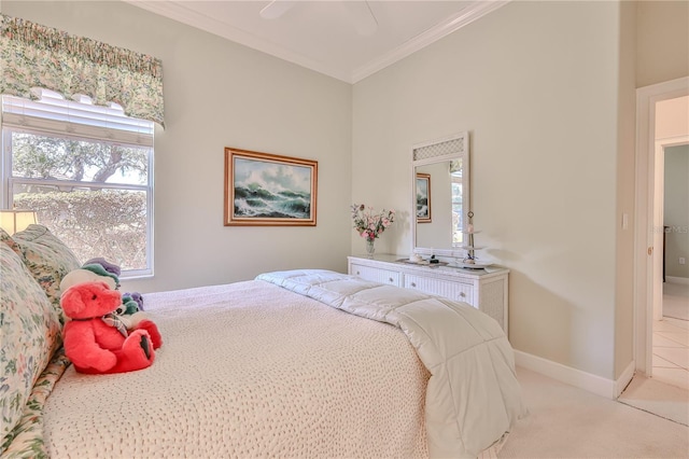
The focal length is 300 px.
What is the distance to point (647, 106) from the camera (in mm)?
2322

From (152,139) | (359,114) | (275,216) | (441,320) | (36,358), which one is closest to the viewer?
(36,358)

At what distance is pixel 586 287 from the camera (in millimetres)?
2170

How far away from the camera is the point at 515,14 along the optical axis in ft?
8.32

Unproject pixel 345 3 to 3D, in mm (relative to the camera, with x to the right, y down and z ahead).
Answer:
(4, -1645, 2223)

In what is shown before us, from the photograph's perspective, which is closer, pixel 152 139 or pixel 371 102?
pixel 152 139

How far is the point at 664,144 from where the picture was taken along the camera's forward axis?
10.8 ft

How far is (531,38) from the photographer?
2.44m

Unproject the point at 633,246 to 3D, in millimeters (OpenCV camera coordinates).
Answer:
(2238, 129, 2359)

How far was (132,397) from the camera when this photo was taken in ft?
2.53

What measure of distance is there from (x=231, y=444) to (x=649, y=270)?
3.16 metres

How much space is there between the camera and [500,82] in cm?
263

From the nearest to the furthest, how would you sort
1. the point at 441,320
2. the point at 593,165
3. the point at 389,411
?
the point at 389,411, the point at 441,320, the point at 593,165

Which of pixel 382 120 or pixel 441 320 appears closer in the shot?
pixel 441 320

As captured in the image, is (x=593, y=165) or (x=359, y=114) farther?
(x=359, y=114)

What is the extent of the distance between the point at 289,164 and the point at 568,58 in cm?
264

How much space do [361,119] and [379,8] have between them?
4.47ft

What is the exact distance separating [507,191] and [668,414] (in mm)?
1734

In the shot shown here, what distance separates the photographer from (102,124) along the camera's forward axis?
2461mm

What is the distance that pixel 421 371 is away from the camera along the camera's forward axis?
118 centimetres

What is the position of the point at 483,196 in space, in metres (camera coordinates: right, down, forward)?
(1.25, -0.29, 2.74)

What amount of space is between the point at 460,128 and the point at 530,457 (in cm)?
252

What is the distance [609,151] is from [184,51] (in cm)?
352
